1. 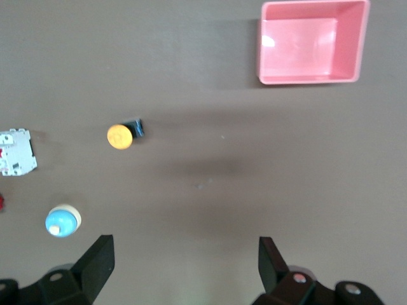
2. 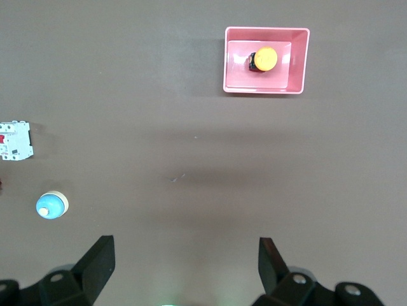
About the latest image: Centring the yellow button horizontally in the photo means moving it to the left.
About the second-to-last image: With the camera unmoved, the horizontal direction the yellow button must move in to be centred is right.
